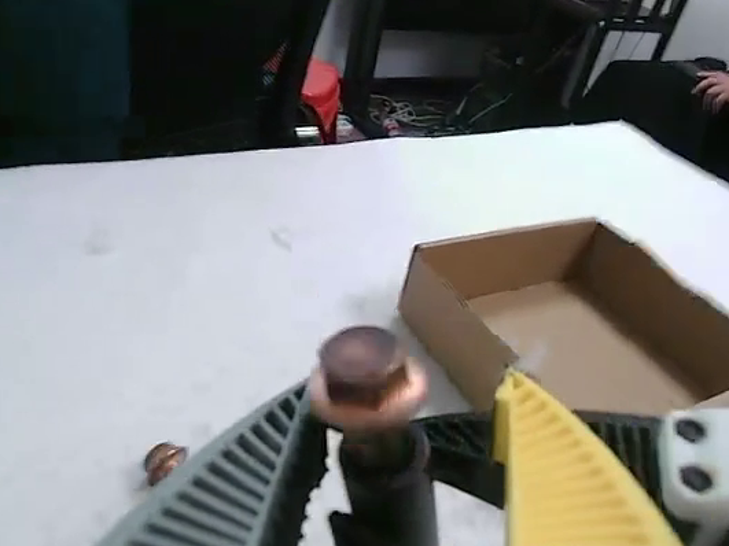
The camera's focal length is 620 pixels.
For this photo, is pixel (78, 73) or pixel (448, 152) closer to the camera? Pixel (78, 73).
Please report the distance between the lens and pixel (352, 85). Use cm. About 240.2 centimetres.
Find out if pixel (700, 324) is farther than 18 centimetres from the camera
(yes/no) Yes.
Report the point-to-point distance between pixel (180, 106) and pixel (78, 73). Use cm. About 26.2 centimetres.
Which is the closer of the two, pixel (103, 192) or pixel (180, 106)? Pixel (103, 192).
